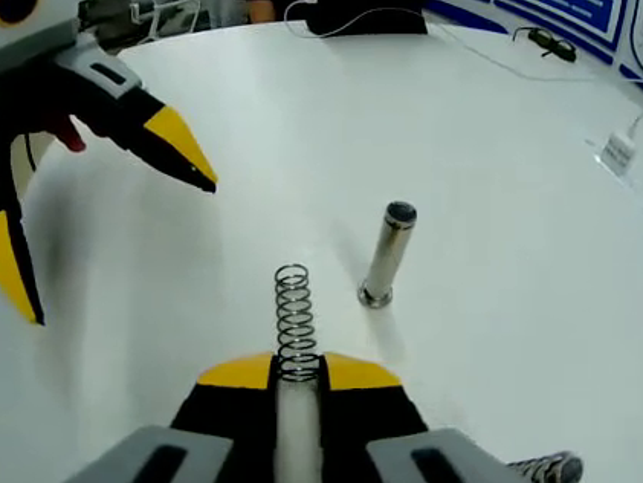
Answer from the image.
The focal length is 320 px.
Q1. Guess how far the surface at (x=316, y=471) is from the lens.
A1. About 102 millimetres

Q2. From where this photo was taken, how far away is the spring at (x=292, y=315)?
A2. About 147 millimetres

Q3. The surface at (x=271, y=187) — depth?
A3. About 201 millimetres

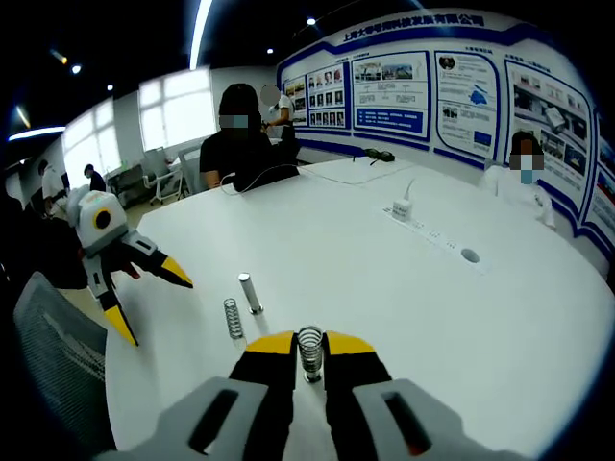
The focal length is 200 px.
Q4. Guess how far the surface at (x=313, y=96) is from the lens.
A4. About 2961 millimetres

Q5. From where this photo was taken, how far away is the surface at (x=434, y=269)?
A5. About 267 millimetres

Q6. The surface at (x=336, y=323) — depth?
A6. About 209 millimetres

